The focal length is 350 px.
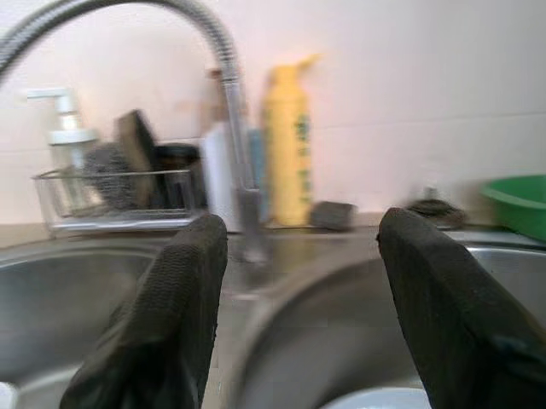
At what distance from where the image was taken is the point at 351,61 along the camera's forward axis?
0.403 metres

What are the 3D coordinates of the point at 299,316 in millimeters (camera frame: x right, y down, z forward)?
(24, 103, 305)

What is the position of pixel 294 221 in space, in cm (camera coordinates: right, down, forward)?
(2.7, 2.7, 42.2)

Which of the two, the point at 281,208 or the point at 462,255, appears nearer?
the point at 462,255

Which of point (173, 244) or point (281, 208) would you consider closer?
point (173, 244)

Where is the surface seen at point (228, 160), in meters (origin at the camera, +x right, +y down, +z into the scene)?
(-0.050, -0.044, 0.391)

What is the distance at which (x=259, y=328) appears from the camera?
0.265 metres

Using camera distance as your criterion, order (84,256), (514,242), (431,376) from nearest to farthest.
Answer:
(431,376), (514,242), (84,256)

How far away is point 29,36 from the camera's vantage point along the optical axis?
0.255m

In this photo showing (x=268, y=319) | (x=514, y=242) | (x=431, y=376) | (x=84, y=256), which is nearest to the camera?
(x=431, y=376)

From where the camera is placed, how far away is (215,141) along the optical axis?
390 millimetres

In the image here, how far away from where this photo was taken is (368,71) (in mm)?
405

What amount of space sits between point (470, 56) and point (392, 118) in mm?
105

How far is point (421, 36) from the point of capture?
1.276 feet

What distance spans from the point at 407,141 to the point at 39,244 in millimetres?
483

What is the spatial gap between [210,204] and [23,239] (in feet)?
0.891

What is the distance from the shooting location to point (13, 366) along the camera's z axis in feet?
1.304

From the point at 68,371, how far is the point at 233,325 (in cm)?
27.4

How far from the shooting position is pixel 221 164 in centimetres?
39.5

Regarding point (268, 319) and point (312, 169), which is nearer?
point (268, 319)

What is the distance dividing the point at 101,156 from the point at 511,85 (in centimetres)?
48.5

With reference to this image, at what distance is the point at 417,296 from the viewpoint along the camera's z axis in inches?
2.87

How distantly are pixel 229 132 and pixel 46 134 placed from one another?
31.4 cm
